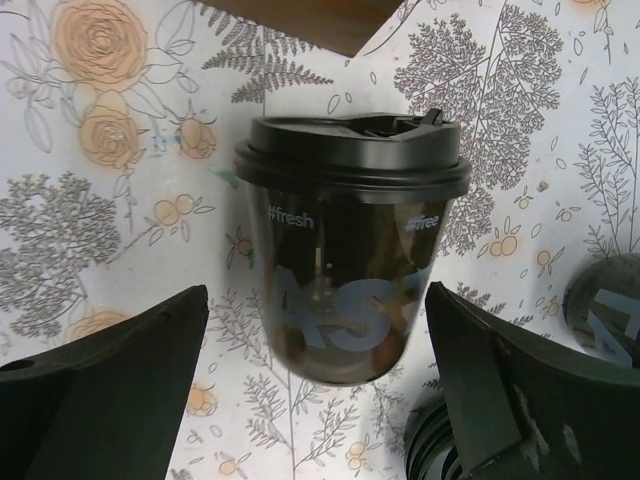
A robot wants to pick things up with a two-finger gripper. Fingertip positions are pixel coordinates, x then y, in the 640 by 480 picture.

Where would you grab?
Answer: [[236, 245], [446, 245]]

